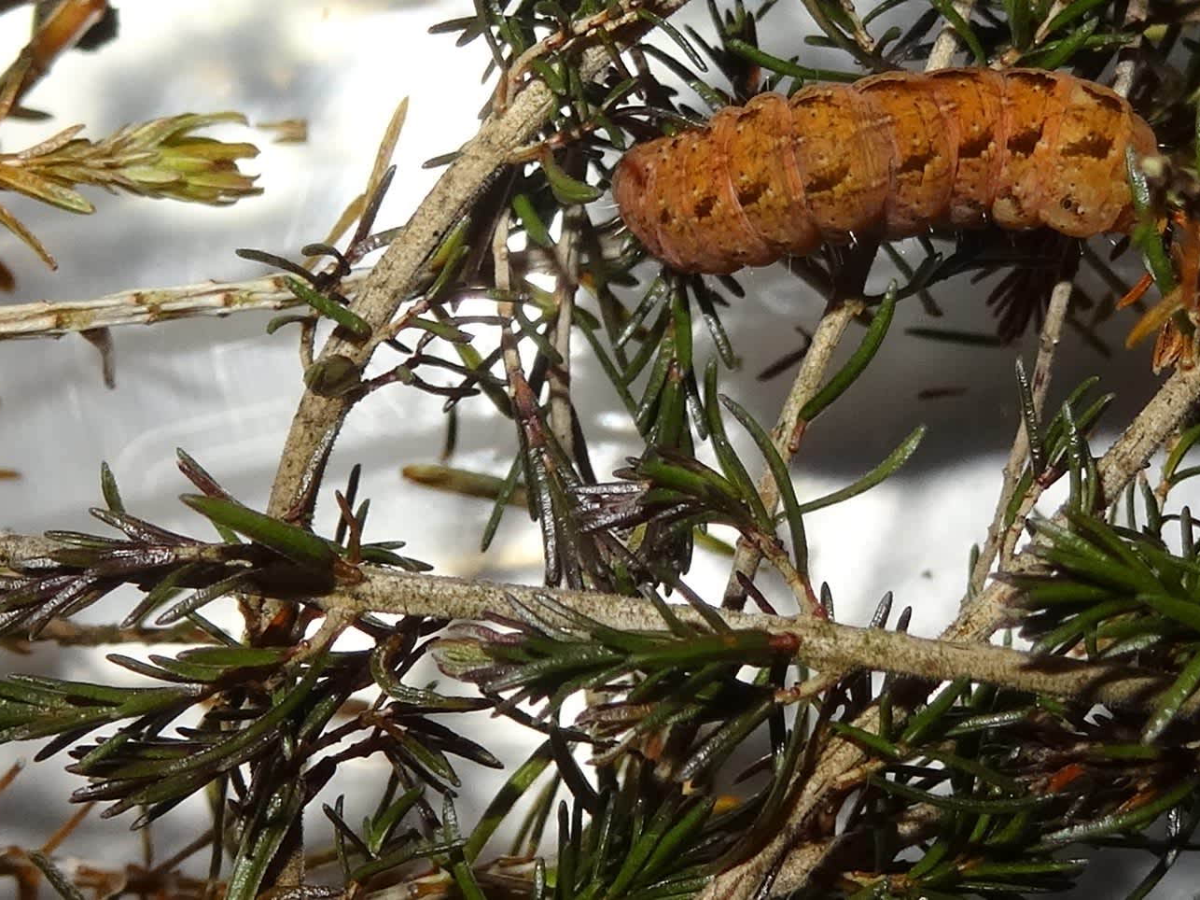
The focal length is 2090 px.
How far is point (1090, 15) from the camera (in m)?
0.11
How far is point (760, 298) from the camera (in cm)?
15.1
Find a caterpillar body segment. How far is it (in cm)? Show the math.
Location: (885, 166)
Edges: (616, 196), (1153, 136)
Size in the image = sqrt((1153 - 616)^2 + (196 - 136)^2) = 540 px
Physical size ≈ 2.9 cm
Distance = focal length * physical size / size in the image = 2090 * 2.9 / 540 = 11.2 cm
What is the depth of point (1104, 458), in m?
0.10
